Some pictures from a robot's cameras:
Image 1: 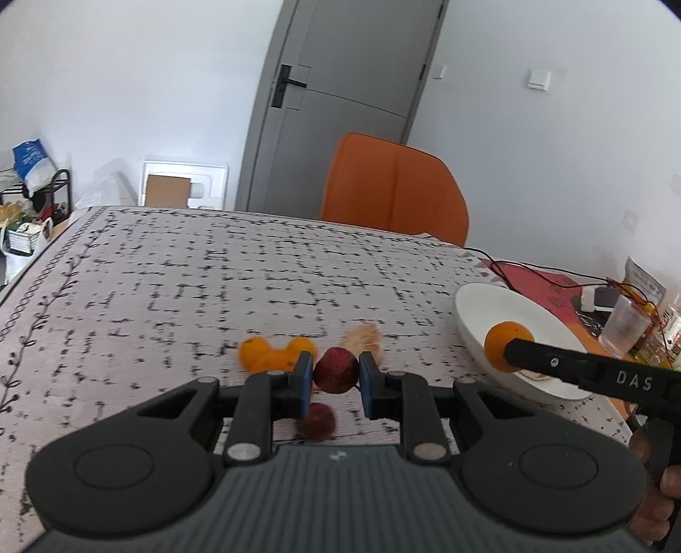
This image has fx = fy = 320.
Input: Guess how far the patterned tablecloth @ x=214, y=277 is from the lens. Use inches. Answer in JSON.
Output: {"estimate_in": 12.0}
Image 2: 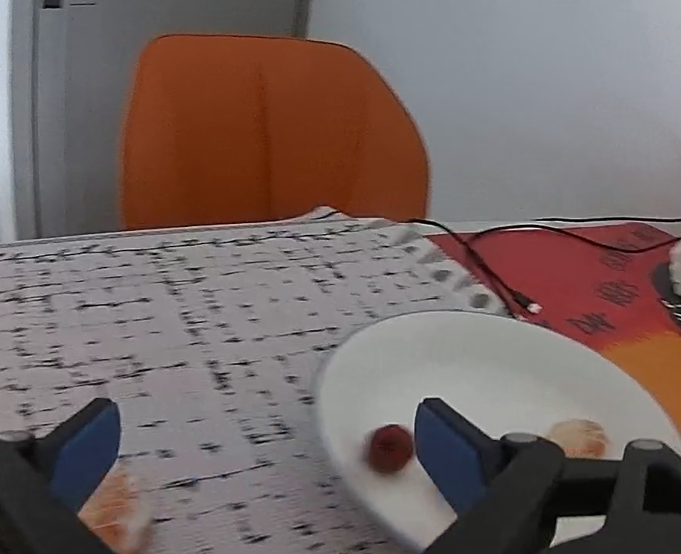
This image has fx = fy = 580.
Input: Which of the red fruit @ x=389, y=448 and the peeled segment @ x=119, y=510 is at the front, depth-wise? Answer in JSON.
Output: {"estimate": "peeled segment"}
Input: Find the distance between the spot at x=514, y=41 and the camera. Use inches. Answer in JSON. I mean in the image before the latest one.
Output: {"estimate_in": 34.8}
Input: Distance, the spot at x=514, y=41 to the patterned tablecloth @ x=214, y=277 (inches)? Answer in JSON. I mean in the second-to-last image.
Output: {"estimate_in": 57.7}
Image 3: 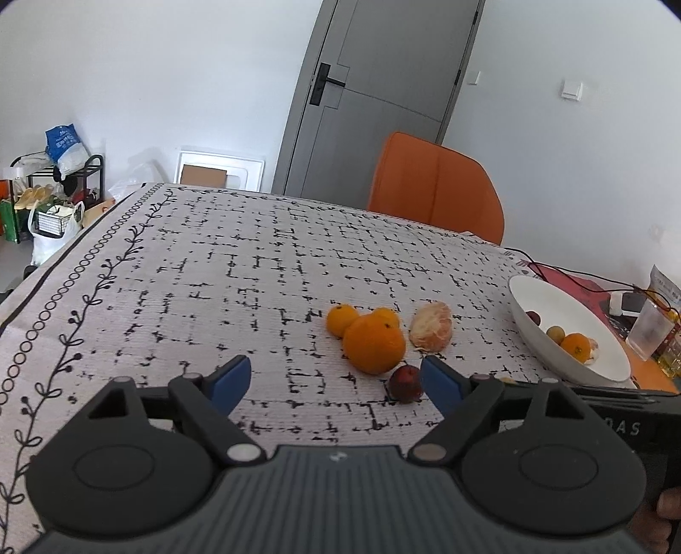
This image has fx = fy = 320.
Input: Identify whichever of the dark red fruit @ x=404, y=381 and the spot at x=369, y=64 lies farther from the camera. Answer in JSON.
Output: {"estimate": "spot at x=369, y=64"}
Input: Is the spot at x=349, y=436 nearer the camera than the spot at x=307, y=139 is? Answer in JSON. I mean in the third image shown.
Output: {"estimate": true}
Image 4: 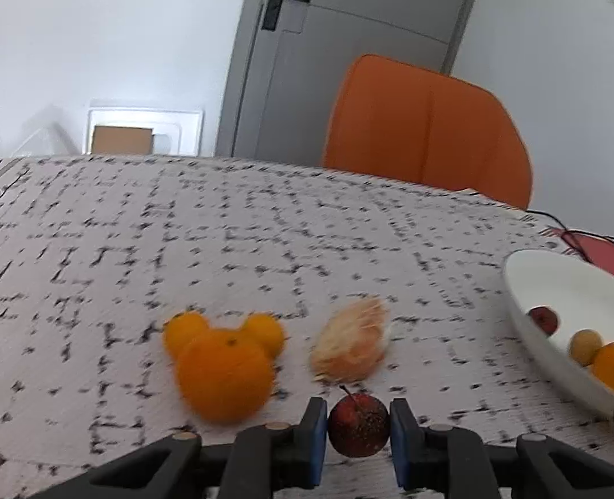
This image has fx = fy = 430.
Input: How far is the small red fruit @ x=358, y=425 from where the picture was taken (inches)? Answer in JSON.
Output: {"estimate_in": 4.9}
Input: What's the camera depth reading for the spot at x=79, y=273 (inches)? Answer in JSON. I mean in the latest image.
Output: {"estimate_in": 9.4}
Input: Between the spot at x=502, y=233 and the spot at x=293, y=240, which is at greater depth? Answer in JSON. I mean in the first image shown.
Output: {"estimate": "spot at x=502, y=233"}
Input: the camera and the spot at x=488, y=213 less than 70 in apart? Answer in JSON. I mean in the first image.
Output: {"estimate": true}
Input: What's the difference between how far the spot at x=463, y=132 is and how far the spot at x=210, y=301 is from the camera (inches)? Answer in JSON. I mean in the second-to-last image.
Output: {"estimate_in": 49.4}
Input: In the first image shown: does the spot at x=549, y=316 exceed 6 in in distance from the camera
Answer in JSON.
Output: {"estimate": true}
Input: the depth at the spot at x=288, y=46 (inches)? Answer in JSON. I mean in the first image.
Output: {"estimate_in": 48.3}
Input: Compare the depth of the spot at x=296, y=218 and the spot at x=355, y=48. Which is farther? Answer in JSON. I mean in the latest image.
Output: {"estimate": "spot at x=355, y=48"}
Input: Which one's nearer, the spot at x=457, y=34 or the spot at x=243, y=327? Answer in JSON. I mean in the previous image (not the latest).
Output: {"estimate": "spot at x=243, y=327"}
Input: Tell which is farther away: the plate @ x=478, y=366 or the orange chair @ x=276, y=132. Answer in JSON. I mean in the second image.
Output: {"estimate": "orange chair"}
